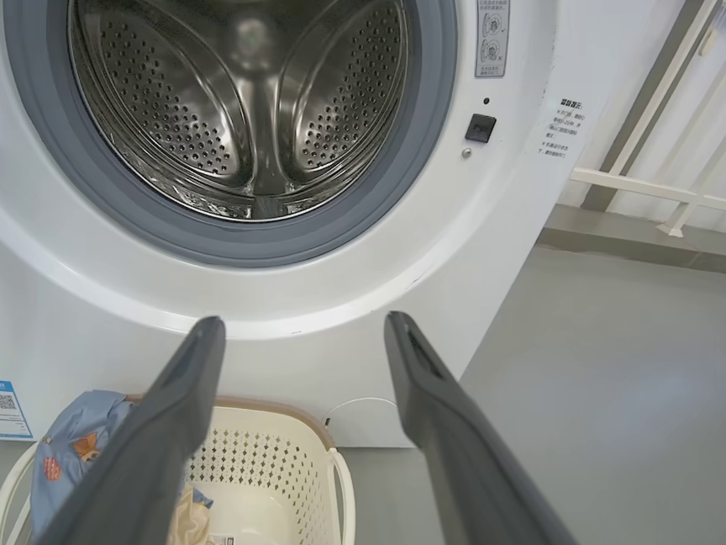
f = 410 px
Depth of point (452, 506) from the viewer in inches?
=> Looks like 2.7 in.
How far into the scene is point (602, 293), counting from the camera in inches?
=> I'd estimate 44.9 in.
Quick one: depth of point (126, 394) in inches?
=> Somewhere near 16.1 in.
